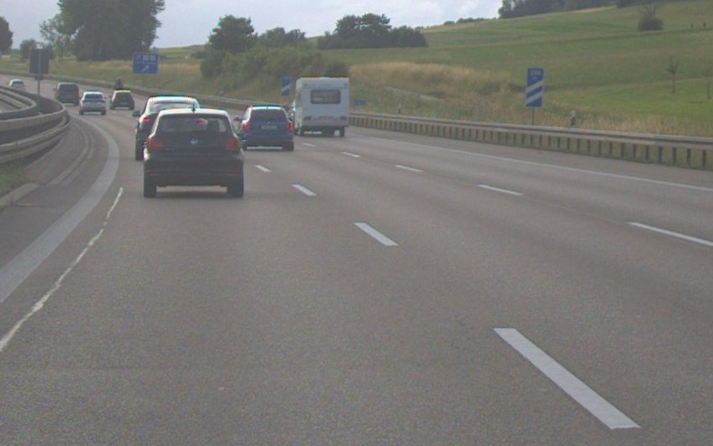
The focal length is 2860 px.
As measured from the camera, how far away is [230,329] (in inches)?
759

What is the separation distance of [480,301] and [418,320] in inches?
78.0

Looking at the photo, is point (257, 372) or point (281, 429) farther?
point (257, 372)

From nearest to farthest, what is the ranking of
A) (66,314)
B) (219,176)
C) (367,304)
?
1. (66,314)
2. (367,304)
3. (219,176)

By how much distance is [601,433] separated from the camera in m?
13.4

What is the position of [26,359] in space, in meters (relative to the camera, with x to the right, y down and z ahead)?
(-1.95, 0.80, 16.86)

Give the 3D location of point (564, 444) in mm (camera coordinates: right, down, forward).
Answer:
(924, 980, 12806)

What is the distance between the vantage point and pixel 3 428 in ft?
43.8

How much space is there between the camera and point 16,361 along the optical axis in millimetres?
16740

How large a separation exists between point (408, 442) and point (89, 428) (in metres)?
1.54

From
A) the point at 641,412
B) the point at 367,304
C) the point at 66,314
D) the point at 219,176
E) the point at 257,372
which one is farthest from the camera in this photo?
the point at 219,176

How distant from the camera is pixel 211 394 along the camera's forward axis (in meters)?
15.0

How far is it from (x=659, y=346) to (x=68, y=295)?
19.4ft

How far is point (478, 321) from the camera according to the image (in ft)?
66.0

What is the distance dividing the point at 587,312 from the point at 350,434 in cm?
776

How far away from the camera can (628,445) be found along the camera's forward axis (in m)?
12.8

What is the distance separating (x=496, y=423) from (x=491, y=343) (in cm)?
465

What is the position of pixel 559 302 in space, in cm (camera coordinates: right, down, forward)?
(155, 60, 2198)

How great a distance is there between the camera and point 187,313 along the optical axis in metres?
20.3

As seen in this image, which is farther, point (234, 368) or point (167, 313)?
point (167, 313)

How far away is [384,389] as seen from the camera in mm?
15207

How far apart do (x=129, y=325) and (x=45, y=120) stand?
125ft

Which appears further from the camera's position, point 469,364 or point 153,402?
point 469,364
